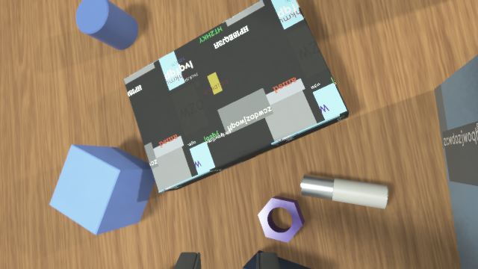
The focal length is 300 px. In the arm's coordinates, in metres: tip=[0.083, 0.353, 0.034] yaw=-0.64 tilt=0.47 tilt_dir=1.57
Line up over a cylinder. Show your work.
Cylinder: pixel (107, 23)
Spot straight below the gripper: (264, 230)
Offset right in the image: about -0.116 m
Offset up in the image: about 0.151 m
Image right, in the arm's axes = (cos(yaw), sin(yaw)) = (cos(-0.64), sin(-0.64)) = (0.802, -0.597)
Image up, in the arm's axes = (-sin(yaw), cos(yaw)) = (0.597, 0.802)
Move = offset right * image right + offset up * image up = -0.116 * (0.802, -0.597) + 0.151 * (0.597, 0.802) = (-0.003, 0.190) m
Target = tip + move = (0.083, 0.353) + (-0.003, 0.190) = (0.080, 0.543) m
Distance to move = sqrt((-0.003)^2 + 0.190^2) = 0.190 m
Lined up already (within 0.02 m)? 0.190 >= 0.02, so no
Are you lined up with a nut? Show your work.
Nut: pixel (269, 223)
Spot straight below the gripper: (264, 230)
Offset right in the image: about 0.003 m
Offset up in the image: about 0.005 m
Image right, in the arm's axes = (cos(yaw), sin(yaw)) = (cos(-0.64), sin(-0.64)) = (0.802, -0.597)
Image up, in the arm's axes = (-sin(yaw), cos(yaw)) = (0.597, 0.802)
Move = offset right * image right + offset up * image up = 0.003 * (0.802, -0.597) + 0.005 * (0.597, 0.802) = (0.005, 0.002) m
Target = tip + move = (0.083, 0.353) + (0.005, 0.002) = (0.088, 0.355) m
Distance to move = sqrt(0.005^2 + 0.002^2) = 0.005 m
Lined up (within 0.02 m)? 0.005 < 0.02, so yes
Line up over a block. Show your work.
Block: pixel (102, 187)
Spot straight below the gripper: (264, 230)
Offset right in the image: about -0.102 m
Offset up in the image: about 0.029 m
Image right, in the arm's axes = (cos(yaw), sin(yaw)) = (cos(-0.64), sin(-0.64)) = (0.802, -0.597)
Image up, in the arm's axes = (-sin(yaw), cos(yaw)) = (0.597, 0.802)
Move = offset right * image right + offset up * image up = -0.102 * (0.802, -0.597) + 0.029 * (0.597, 0.802) = (-0.064, 0.084) m
Target = tip + move = (0.083, 0.353) + (-0.064, 0.084) = (0.019, 0.437) m
Distance to move = sqrt((-0.064)^2 + 0.084^2) = 0.106 m
Lined up already (within 0.02 m)? 0.106 >= 0.02, so no
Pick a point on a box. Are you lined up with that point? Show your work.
Box: pixel (233, 94)
Spot straight below the gripper: (264, 230)
Offset right in the image: about -0.016 m
Offset up in the image: about 0.090 m
Image right, in the arm's axes = (cos(yaw), sin(yaw)) = (cos(-0.64), sin(-0.64)) = (0.802, -0.597)
Image up, in the arm's axes = (-sin(yaw), cos(yaw)) = (0.597, 0.802)
Move = offset right * image right + offset up * image up = -0.016 * (0.802, -0.597) + 0.090 * (0.597, 0.802) = (0.041, 0.082) m
Target = tip + move = (0.083, 0.353) + (0.041, 0.082) = (0.124, 0.435) m
Distance to move = sqrt(0.041^2 + 0.082^2) = 0.092 m
Lined up (within 0.02 m)? 0.092 >= 0.02, so no
